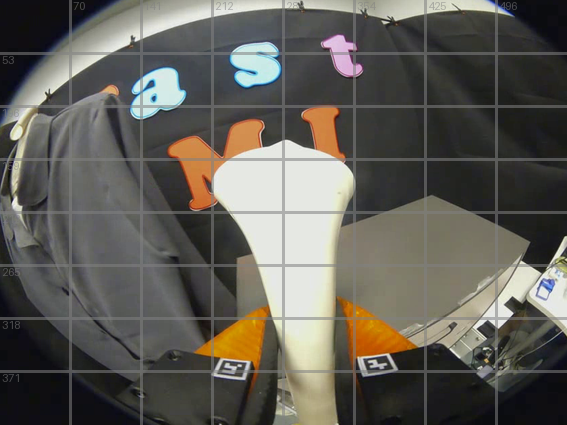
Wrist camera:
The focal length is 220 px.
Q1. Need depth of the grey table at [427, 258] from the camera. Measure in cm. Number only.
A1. 32.1

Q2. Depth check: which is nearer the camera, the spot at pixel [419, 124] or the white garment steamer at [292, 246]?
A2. white garment steamer at [292, 246]

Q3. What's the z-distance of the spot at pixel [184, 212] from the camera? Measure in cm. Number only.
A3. 87.3

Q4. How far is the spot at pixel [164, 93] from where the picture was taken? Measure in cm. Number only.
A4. 67.2

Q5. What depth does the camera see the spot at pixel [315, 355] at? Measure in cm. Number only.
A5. 10.2

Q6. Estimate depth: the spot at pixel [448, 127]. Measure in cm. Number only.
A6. 82.5

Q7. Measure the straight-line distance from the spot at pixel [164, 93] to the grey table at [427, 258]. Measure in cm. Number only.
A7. 105.2

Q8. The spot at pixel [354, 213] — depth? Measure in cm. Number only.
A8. 110.8

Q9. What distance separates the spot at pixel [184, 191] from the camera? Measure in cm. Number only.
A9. 84.4

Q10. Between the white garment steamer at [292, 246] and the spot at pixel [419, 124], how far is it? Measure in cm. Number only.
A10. 129.6

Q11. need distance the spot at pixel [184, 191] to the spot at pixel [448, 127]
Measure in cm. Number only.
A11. 131.4

